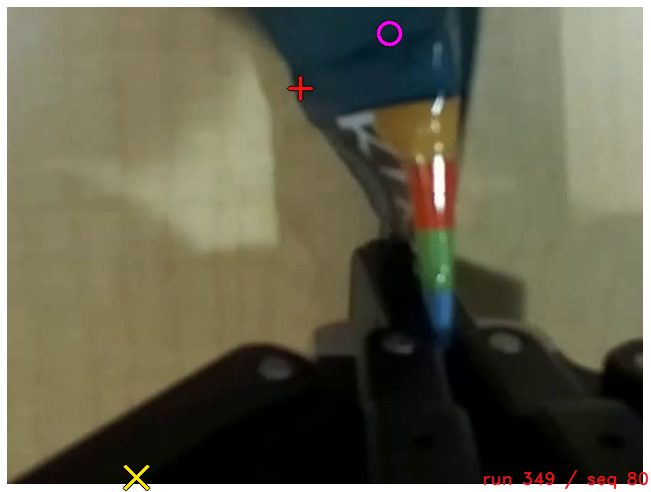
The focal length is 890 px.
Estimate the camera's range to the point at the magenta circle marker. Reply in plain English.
I'd estimate 132 mm.
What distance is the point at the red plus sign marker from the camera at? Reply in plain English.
It's 147 mm away.
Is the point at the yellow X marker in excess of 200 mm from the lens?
No
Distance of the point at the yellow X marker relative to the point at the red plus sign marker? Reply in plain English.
approx 74 mm
